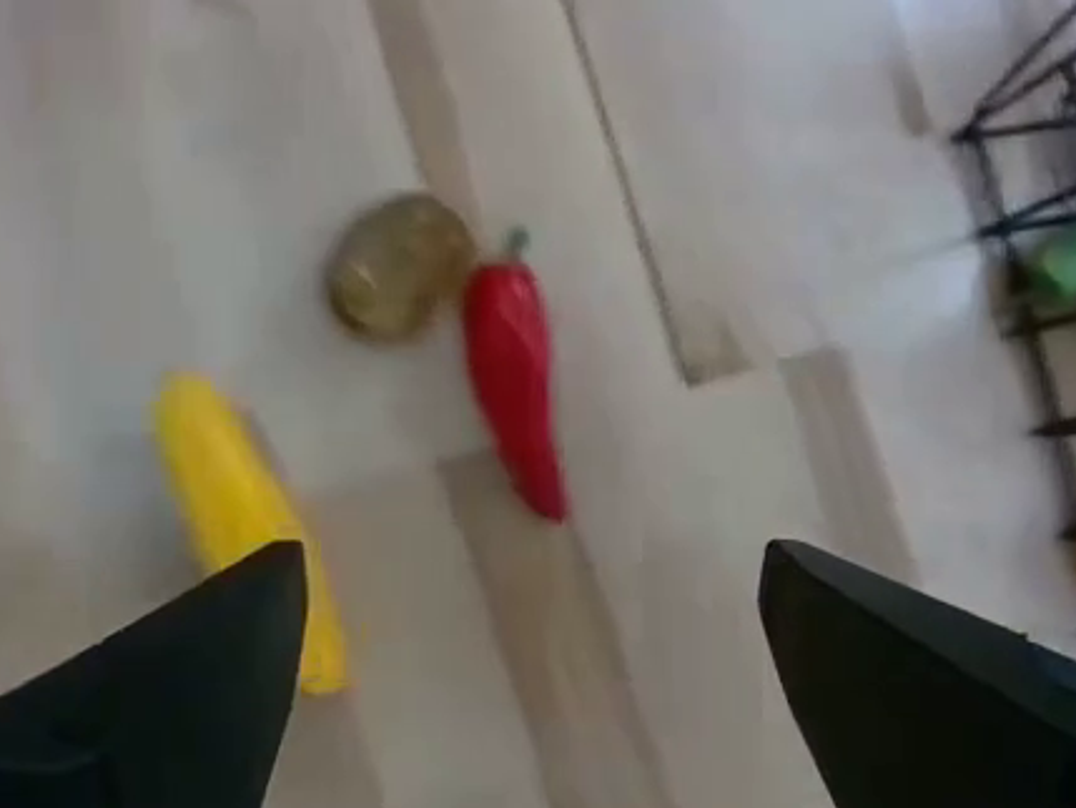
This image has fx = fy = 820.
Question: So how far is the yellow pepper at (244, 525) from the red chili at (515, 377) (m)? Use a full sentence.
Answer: Between the yellow pepper at (244, 525) and the red chili at (515, 377), the distance is 0.058 m.

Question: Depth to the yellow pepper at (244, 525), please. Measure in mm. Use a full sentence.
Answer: The yellow pepper at (244, 525) lies at roughly 145 mm from the camera.

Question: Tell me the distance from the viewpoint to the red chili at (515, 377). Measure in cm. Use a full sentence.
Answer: From where the picture was taken, the red chili at (515, 377) is about 16.0 cm away.

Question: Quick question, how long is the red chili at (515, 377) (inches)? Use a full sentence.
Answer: Measured end to end, the red chili at (515, 377) is approximately 2.0 in.

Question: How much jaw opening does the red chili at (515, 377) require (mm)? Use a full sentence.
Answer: In reality, the red chili at (515, 377) is 16 mm wide.

